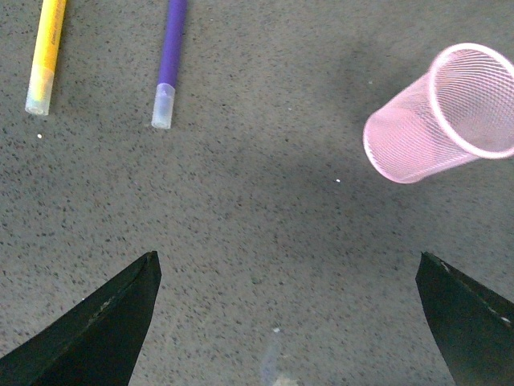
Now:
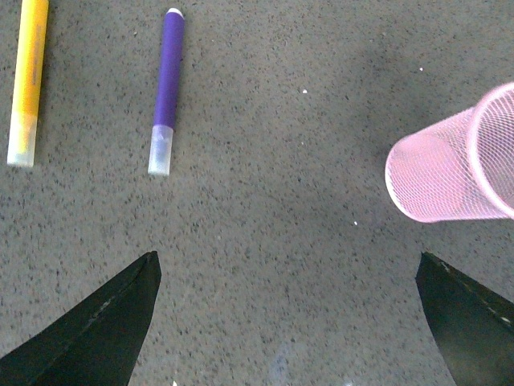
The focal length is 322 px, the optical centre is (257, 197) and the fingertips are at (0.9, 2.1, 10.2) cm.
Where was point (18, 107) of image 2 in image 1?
[38, 61]
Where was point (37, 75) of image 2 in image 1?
[56, 37]
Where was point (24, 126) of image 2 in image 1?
[43, 78]
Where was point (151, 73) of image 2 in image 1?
[157, 43]
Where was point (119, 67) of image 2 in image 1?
[128, 37]
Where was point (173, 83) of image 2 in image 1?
[176, 49]
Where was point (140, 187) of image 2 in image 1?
[144, 138]
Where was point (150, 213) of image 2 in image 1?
[152, 161]
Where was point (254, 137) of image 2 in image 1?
[246, 101]
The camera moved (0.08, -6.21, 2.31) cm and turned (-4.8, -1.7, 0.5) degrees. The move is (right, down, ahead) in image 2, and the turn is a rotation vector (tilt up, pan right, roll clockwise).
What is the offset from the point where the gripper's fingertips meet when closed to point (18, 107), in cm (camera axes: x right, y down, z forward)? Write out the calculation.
Match in image 1: (38, 61)
Lens distortion: small
Without the rotation = (38, 61) rotated by (4.8, 1.7, -0.5) degrees = (42, 33)
Shift in y = 33 - 107 = -74 px
Pixels from centre = 33 - 197 = -164 px
Depth = (focal length · move down - pixels from centre · move ahead) / shift = (322 · (-6.21) - (-164) · 2.31) / (-74) = (-1999.62 - (-378.84)) / (-74) = -1620.78 / (-74) = 21.9 cm
Right of the camera ≈ -16.5 cm
Down from the camera ≈ -6.2 cm
Offset = (right, down, depth) - fingertips = (-16.5, -6.2, 21.9) - (0.9, 2.1, 10.2) = (-17.4, -8.3, 11.7) cm
Between the fingers? no
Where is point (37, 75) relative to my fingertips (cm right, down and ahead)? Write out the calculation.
Match in image 1: (56, 37)
Lens distortion: small
Without the rotation = (56, 37) rotated by (4.8, 1.7, -0.5) degrees = (59, 7)
Shift in y = 7 - 75 = -68 px
Pixels from centre = 7 - 197 = -190 px
Depth = (focal length · move down - pixels from centre · move ahead) / shift = (322 · (-6.21) - (-190) · 2.31) / (-68) = (-1999.62 - (-438.9)) / (-68) = -1560.72 / (-68) = 23.0 cm
Right of the camera ≈ -16.0 cm
Down from the camera ≈ -8.8 cm
Offset = (right, down, depth) - fingertips = (-16.0, -8.8, 23.0) - (0.9, 2.1, 10.2) = (-16.9, -10.9, 12.8) cm
Between the fingers? no
